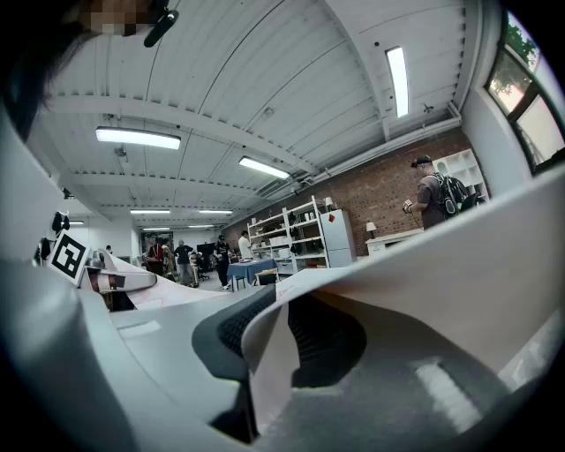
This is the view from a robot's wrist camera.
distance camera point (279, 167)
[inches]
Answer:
123.9 inches
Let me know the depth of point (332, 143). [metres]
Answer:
2.515 metres
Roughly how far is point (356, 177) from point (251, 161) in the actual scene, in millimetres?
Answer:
2470 millimetres
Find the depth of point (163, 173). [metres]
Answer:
2.246 metres
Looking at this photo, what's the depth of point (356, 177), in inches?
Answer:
116.0 inches
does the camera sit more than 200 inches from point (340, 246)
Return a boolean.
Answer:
false
